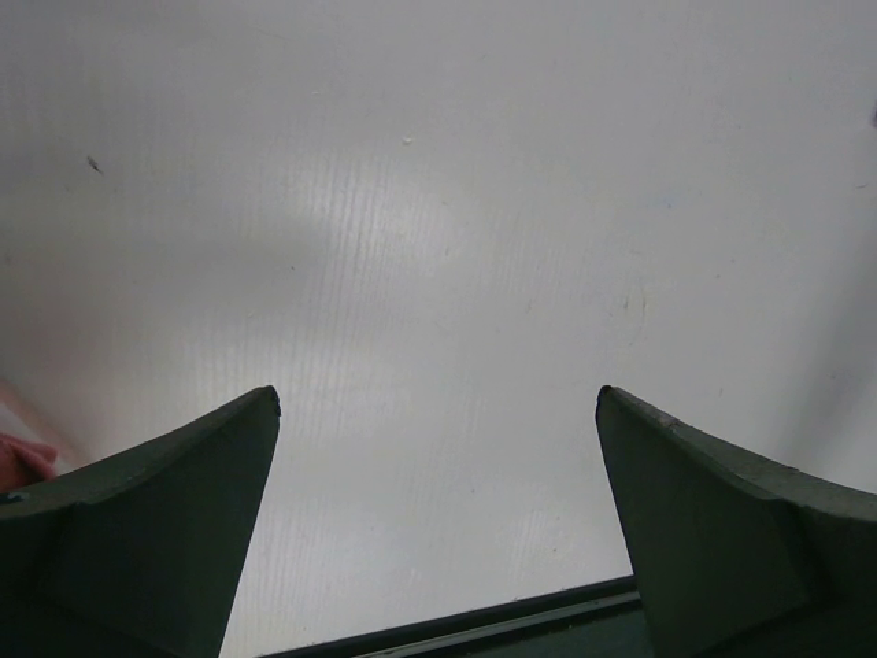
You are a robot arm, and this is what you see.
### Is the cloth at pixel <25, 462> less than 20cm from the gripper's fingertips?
yes

